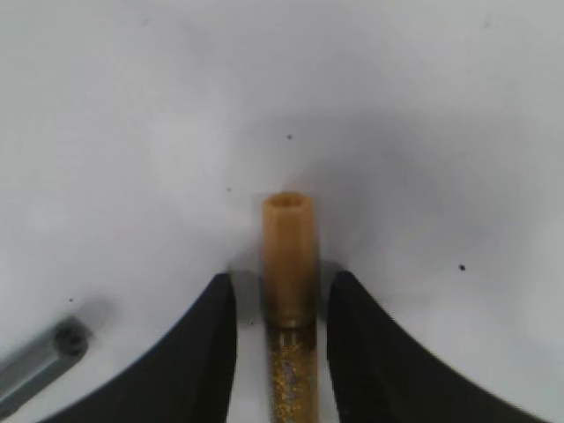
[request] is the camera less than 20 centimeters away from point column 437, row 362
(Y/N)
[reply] Y
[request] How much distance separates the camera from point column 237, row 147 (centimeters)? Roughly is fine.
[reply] 11
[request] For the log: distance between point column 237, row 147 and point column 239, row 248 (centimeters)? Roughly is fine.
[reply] 3
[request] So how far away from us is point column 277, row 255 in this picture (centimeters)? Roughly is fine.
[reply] 11
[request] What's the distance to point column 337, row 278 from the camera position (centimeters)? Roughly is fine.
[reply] 11
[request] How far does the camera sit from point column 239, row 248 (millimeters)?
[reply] 117
